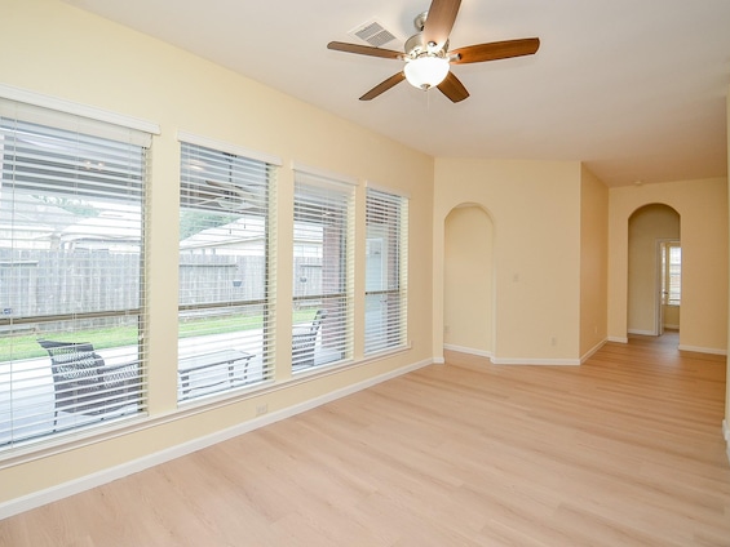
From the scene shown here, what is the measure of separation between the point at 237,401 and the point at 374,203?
102 inches

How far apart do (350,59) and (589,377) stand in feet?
15.4

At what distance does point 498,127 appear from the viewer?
3986 mm

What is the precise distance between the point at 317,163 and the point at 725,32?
9.97 ft

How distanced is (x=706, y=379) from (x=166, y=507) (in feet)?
20.0

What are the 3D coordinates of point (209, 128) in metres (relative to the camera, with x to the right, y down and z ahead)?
(-1.21, -1.13, 2.72)

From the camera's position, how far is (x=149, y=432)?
7.93 feet

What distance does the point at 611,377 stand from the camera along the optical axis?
15.7 ft

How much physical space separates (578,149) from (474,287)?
2394 millimetres

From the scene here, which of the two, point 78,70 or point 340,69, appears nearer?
point 78,70

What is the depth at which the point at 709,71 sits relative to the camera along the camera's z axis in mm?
2904

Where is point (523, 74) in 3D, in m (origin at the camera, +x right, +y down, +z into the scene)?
(1.25, -1.58, 2.90)

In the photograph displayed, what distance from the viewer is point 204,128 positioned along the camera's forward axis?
8.84 ft

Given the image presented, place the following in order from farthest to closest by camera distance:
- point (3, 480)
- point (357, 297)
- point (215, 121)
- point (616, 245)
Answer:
1. point (616, 245)
2. point (357, 297)
3. point (215, 121)
4. point (3, 480)

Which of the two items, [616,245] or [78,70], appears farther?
[616,245]

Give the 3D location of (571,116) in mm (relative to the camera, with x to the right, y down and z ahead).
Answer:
(2080, -1589, 3727)

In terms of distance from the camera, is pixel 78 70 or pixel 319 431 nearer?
pixel 78 70

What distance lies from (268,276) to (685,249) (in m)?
7.21

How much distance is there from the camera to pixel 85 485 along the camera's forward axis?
2.13 metres

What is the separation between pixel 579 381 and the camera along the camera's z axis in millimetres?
4602

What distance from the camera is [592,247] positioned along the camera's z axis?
604 centimetres

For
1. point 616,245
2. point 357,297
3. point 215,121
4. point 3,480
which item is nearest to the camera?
point 3,480

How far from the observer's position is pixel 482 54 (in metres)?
2.04
